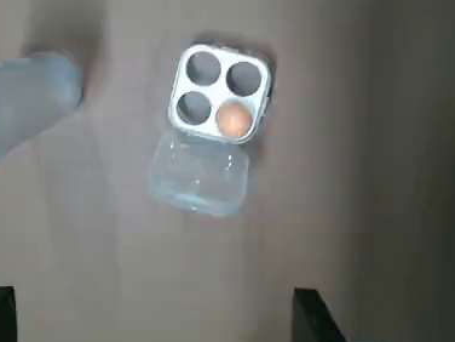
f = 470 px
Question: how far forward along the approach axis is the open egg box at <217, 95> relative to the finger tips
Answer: The open egg box at <217, 95> is 0.390 meters ahead.

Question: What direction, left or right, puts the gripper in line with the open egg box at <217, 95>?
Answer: The open egg box at <217, 95>? right.

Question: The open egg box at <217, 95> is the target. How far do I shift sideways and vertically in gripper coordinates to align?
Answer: Aligning the claw with the open egg box at <217, 95> in the gripper's frame takes 0.041 meters to the right and 0.056 meters up.

